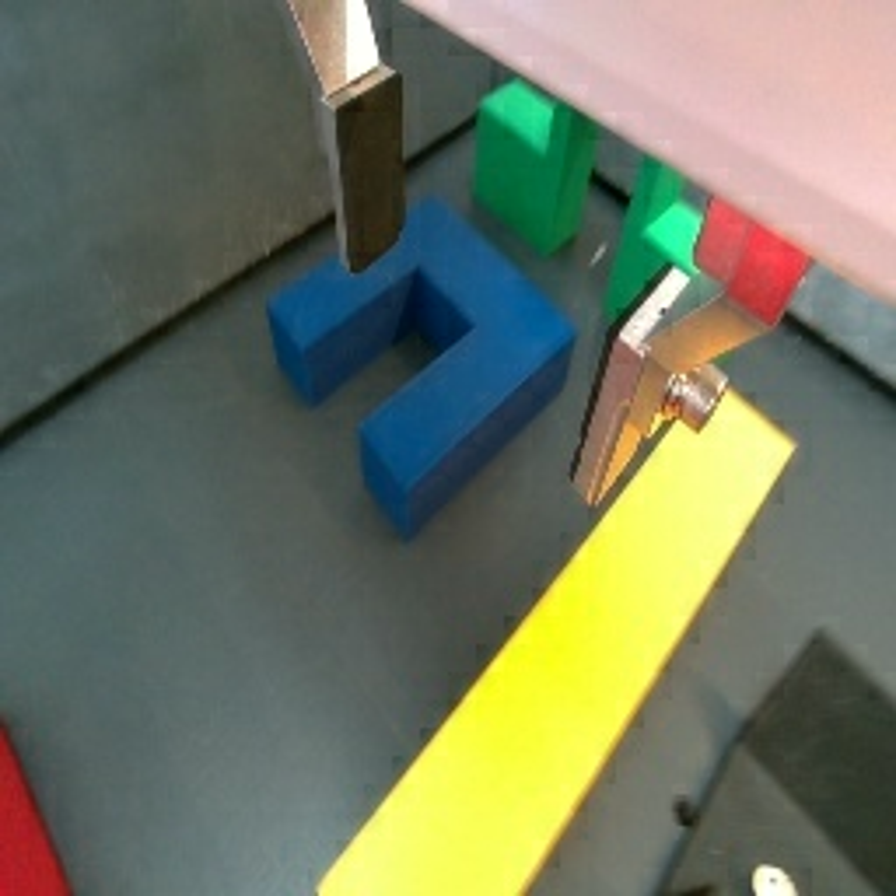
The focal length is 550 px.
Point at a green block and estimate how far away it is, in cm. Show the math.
Pixel: (533, 152)
Endpoints: (476, 155), (586, 179)
Span in the image = √((586 - 476)² + (179 - 155)²) = 113 px
True span ≈ 6.4 cm
Distance = focal length × true span / span in the image = 550 × 6.4 / 113 = 31.2 cm
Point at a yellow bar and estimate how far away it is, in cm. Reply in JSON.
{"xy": [491, 799], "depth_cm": 14.9}
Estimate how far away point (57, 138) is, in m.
0.24
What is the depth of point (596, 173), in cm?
34.2
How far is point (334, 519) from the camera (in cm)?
23.0
